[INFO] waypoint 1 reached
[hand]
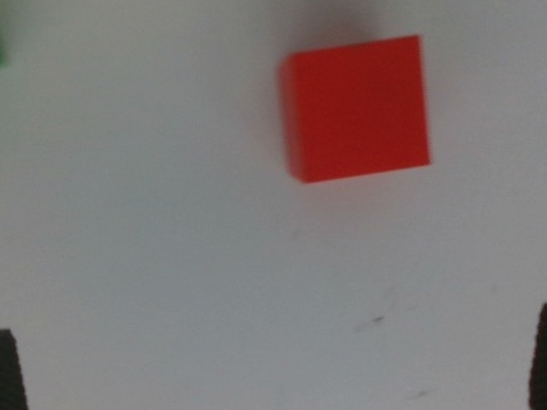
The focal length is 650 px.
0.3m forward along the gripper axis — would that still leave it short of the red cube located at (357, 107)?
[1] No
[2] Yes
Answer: [1] No
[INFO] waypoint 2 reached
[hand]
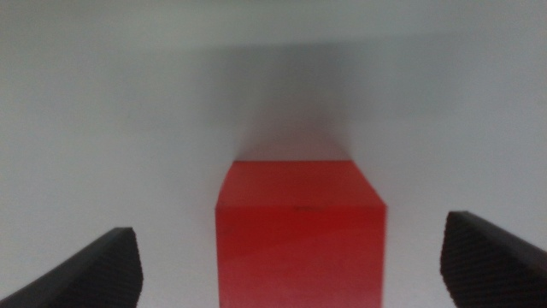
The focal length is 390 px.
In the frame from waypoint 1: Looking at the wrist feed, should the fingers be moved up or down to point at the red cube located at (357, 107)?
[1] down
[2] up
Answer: [2] up
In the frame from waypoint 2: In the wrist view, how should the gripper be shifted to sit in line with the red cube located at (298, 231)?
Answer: Right: 0.00m and up: 0.01m.
